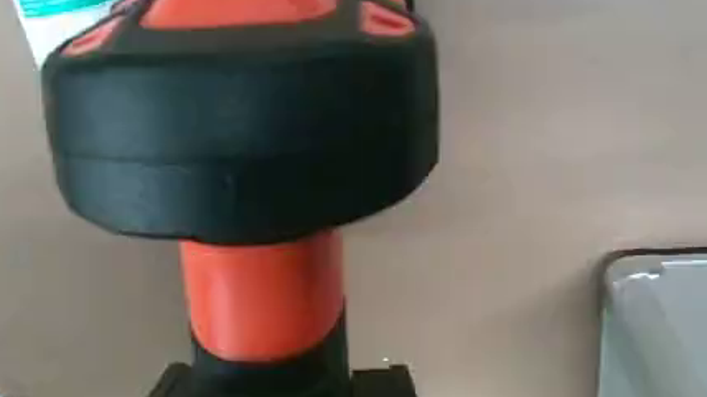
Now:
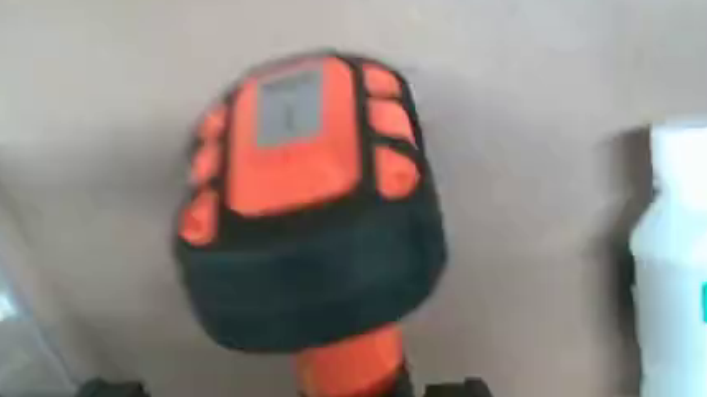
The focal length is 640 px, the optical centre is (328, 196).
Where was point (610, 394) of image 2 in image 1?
hidden
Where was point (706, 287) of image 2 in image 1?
out of view
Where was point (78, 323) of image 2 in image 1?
out of view
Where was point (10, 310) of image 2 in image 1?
out of view
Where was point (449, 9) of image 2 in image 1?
out of view
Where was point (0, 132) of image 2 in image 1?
out of view
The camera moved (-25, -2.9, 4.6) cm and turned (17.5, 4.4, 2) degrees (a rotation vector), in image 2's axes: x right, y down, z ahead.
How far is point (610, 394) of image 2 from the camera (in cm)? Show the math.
Match in image 1: hidden, so can't triangulate
Estimated depth: about 24.3 cm
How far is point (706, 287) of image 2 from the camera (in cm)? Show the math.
Match in image 1: out of view, so can't triangulate
Estimated depth: about 19.3 cm
